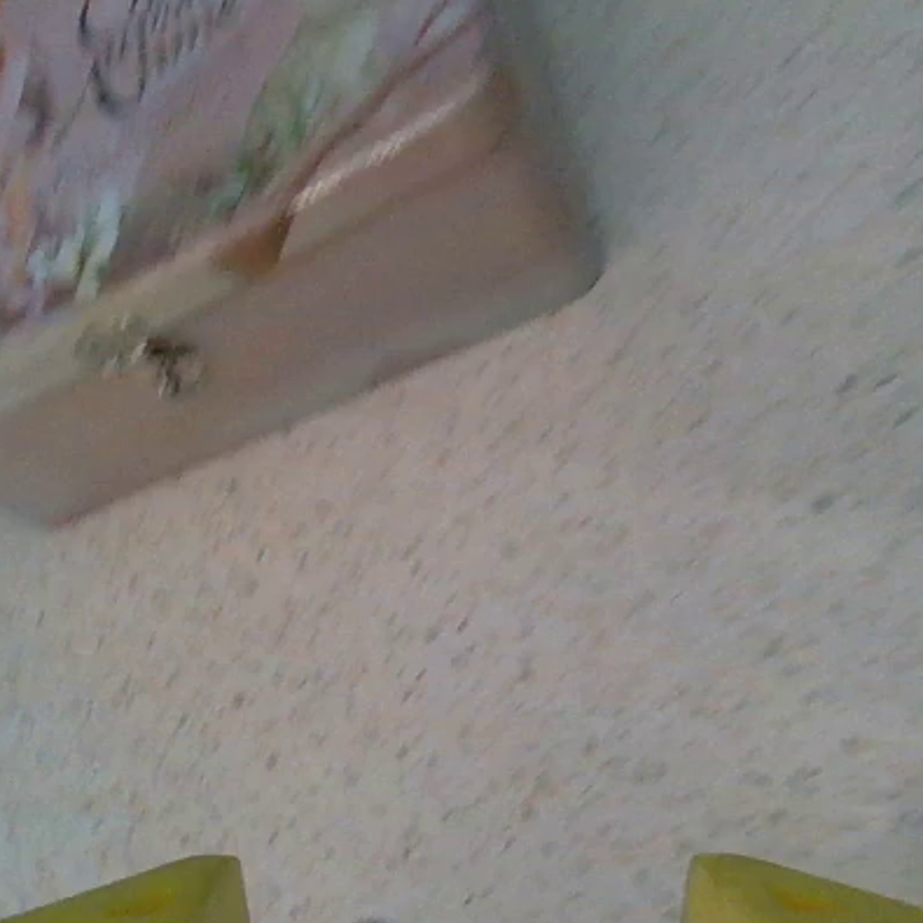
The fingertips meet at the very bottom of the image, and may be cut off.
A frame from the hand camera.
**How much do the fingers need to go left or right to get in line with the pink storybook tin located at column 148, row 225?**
Roughly 8.0 centimeters left for the pink storybook tin located at column 148, row 225.

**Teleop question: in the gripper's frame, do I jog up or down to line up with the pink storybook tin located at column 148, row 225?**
In the gripper's own frame, the vertical direction toward the pink storybook tin located at column 148, row 225 is up.

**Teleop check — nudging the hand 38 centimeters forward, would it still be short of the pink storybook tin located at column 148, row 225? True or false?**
false

